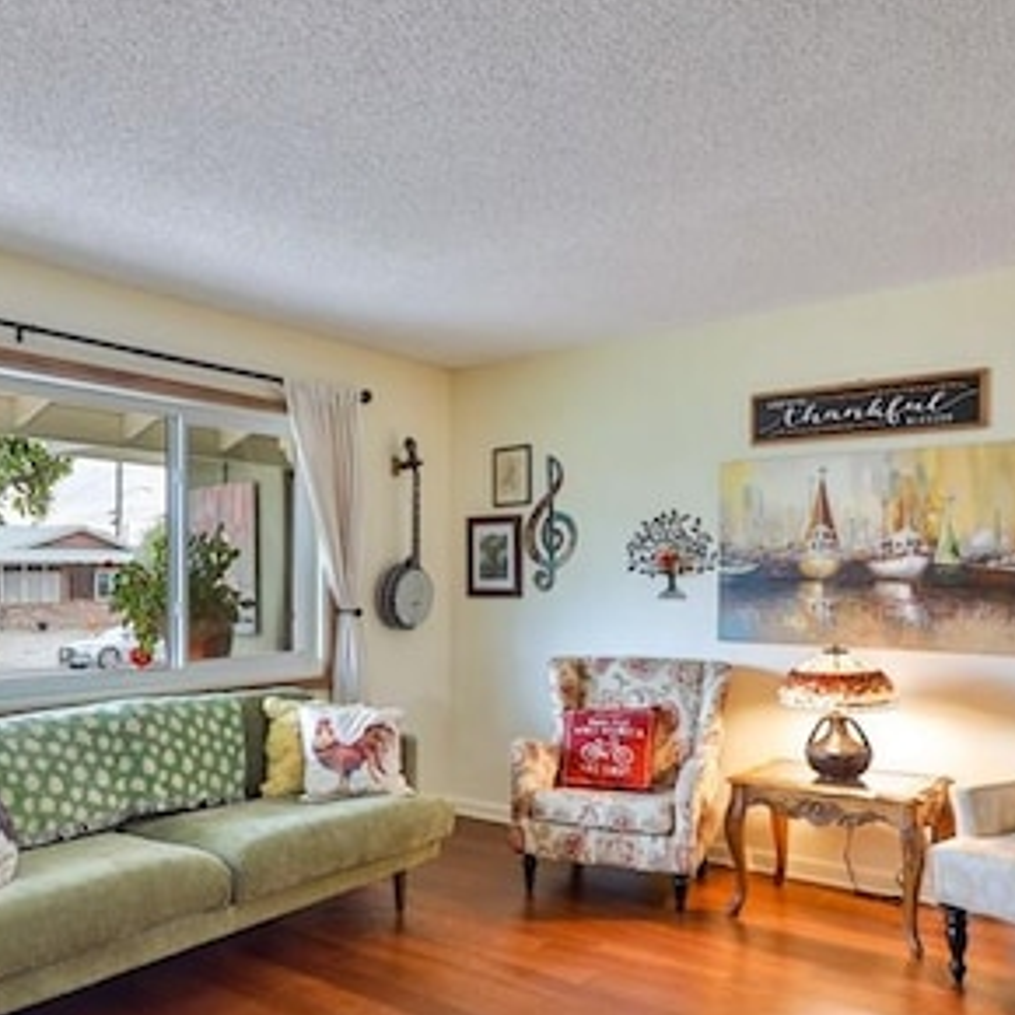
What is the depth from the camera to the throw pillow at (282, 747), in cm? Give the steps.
Edge pixels: (284, 696), (282, 798)
Physical size parallel to the image plane ≈ 40.0 cm
Size in the image = √((284 − 282)² + (798 − 696)²) = 102 px
Focal length ≈ 970 px
Distance = focal length × physical size ÷ size in the image = 970 × 40.0 ÷ 102 = 380.4 cm
